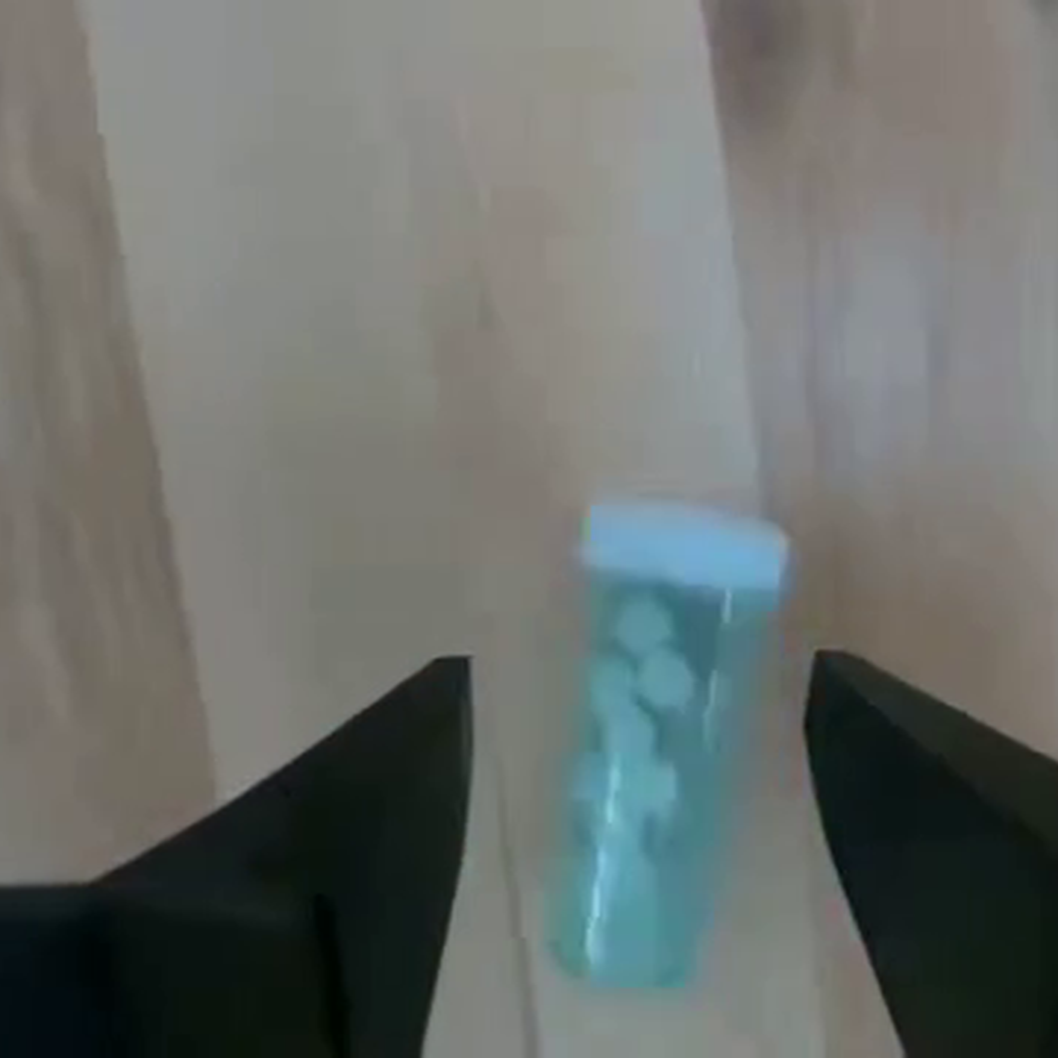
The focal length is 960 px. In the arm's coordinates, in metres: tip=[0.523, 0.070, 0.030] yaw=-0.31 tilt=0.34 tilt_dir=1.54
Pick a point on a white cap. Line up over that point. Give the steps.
White cap: at (656, 542)
Going straight down, the gripper lands at: (649, 673)
Offset right in the picture ≈ 0.001 m
Offset up in the picture ≈ 0.016 m
Picture right, in the arm's axes = (cos(yaw), sin(yaw)) = (cos(-0.31), sin(-0.31)) = (0.952, -0.305)
Picture up, in the arm's axes = (-sin(yaw), cos(yaw)) = (0.305, 0.952)
Move = offset right × picture right + offset up × picture up = 0.001 × (0.952, -0.305) + 0.016 × (0.305, 0.952) = (0.006, 0.015) m
New position = tip + move = (0.523, 0.070) + (0.006, 0.015) = (0.529, 0.085) m
Length of the move = √(0.006² + 0.015²) = 0.016 m
Already lined up (within 0.02 m)? 0.016 < 0.02, so yes
